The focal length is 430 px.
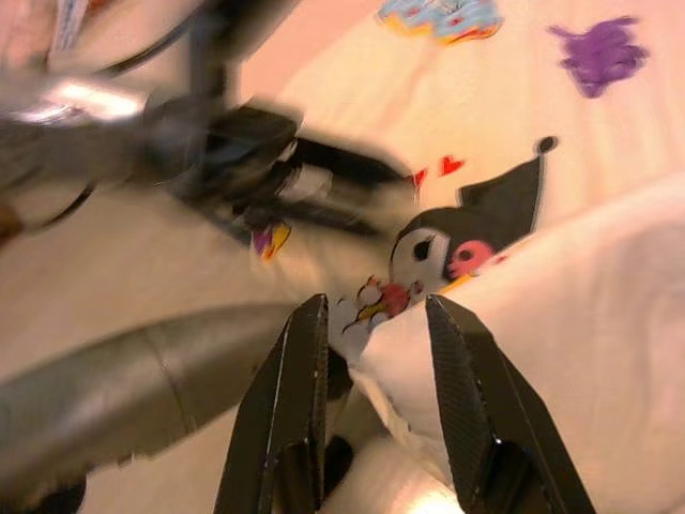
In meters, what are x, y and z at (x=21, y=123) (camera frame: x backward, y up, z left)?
(-0.202, 0.060, 0.146)

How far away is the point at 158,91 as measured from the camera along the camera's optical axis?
0.209 meters

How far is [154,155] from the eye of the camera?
8.46 inches

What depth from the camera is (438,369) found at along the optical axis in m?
0.105

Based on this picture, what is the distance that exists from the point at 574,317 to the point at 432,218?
0.482ft

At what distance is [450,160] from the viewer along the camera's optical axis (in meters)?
0.353

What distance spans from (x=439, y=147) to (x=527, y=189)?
0.085m

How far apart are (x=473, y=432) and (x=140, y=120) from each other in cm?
20.0

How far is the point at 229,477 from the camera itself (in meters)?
0.065

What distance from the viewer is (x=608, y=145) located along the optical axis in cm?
32.1

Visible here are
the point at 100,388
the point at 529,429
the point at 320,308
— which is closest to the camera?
the point at 529,429

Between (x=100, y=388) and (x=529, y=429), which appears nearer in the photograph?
(x=529, y=429)

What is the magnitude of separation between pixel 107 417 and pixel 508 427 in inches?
12.76

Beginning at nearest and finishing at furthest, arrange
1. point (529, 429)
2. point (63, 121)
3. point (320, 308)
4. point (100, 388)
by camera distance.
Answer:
point (529, 429), point (320, 308), point (63, 121), point (100, 388)

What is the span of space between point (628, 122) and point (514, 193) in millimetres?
107

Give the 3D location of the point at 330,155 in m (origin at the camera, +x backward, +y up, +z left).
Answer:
(-0.261, 0.059, 0.006)

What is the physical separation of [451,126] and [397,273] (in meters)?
0.147

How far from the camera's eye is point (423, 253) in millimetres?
312

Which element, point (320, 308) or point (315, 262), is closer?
point (320, 308)

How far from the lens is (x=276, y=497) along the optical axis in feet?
0.213

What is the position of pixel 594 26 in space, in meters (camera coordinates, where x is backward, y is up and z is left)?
(-0.392, 0.204, -0.228)

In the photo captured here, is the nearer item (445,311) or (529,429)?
(529,429)

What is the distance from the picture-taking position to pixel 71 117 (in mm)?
205
